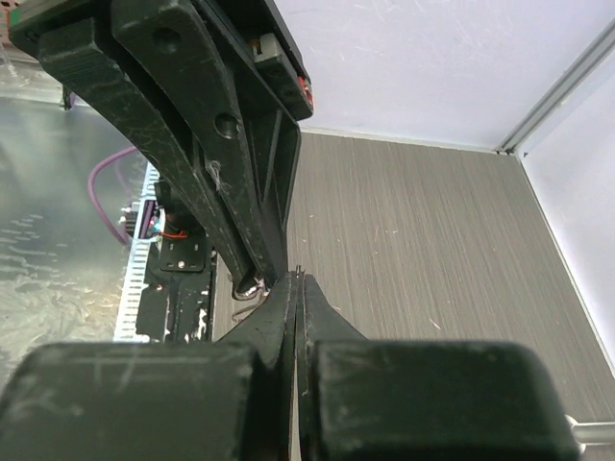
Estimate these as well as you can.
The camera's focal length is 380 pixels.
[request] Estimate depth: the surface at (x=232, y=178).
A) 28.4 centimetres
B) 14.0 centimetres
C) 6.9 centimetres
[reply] B) 14.0 centimetres
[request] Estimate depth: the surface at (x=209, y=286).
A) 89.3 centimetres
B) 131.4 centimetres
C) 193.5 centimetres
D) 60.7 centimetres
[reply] D) 60.7 centimetres
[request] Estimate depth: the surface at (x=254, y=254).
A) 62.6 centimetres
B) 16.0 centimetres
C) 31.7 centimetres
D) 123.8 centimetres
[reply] B) 16.0 centimetres
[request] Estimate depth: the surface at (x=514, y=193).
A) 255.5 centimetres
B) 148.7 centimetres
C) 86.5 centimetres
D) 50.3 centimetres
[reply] C) 86.5 centimetres
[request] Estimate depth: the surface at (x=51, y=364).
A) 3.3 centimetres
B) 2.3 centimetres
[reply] A) 3.3 centimetres
